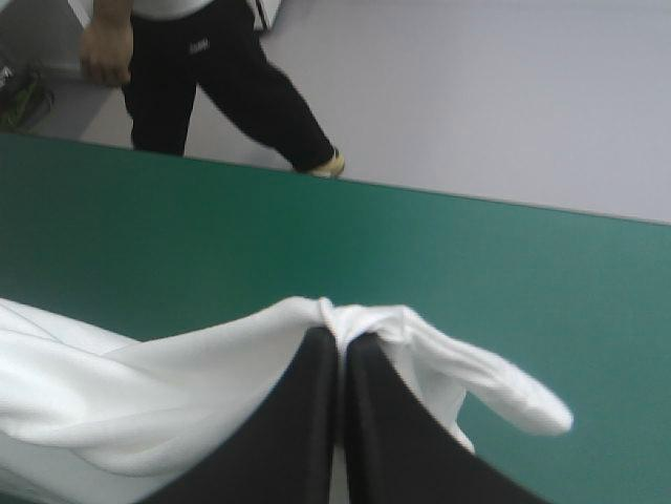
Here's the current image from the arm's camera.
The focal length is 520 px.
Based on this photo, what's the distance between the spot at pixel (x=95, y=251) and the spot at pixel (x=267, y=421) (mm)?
688 millimeters
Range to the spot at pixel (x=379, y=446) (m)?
0.072 meters
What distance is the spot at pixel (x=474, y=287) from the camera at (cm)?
58.2 centimeters
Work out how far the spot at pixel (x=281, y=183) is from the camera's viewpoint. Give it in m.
0.721 meters
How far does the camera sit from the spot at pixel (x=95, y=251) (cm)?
69.4 centimeters
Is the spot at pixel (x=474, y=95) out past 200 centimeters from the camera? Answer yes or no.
no
